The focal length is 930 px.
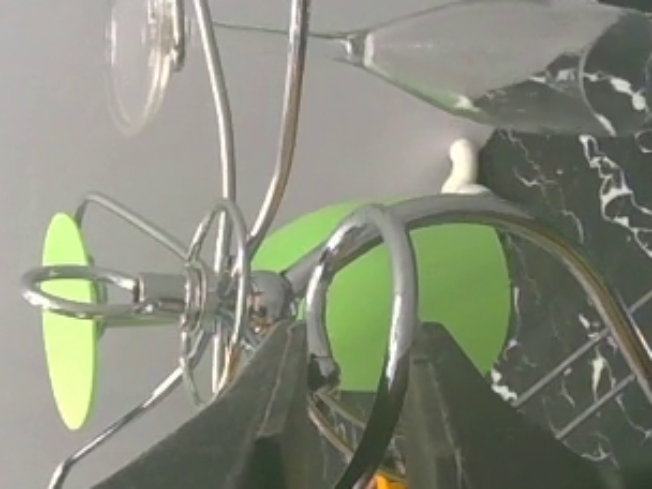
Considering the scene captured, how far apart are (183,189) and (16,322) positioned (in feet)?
0.60

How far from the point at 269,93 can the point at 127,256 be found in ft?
0.58

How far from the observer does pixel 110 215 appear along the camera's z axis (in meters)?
0.69

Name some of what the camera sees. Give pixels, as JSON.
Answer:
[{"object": "clear glass", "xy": [492, 52]}]

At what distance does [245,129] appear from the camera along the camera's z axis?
0.66 meters

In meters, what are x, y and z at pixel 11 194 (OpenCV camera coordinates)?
(-0.218, -0.035, 0.656)

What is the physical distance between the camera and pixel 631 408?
53.3 cm

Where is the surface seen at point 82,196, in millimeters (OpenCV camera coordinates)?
(-173, -35, 670)

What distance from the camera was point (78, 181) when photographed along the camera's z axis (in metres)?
0.66

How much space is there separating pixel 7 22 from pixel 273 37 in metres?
0.16

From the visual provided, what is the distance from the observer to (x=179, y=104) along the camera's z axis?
63.4cm

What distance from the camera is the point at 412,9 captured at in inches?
24.29

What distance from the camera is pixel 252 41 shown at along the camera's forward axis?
0.61 metres

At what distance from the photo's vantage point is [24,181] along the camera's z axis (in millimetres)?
650
